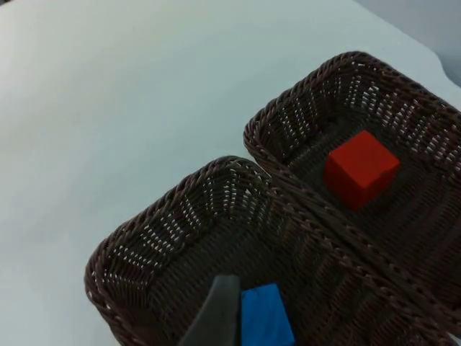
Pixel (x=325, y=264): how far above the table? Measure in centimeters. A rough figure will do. approx. 4 cm
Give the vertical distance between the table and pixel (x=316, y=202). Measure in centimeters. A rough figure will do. approx. 7 cm
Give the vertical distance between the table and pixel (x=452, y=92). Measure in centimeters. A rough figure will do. approx. 0 cm
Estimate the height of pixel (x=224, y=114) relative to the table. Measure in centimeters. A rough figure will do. approx. 0 cm
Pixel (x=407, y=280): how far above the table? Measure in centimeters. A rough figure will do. approx. 7 cm
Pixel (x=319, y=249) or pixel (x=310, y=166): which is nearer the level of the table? pixel (x=310, y=166)
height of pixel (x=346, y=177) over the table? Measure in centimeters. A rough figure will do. approx. 6 cm
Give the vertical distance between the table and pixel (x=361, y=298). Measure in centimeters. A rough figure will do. approx. 4 cm
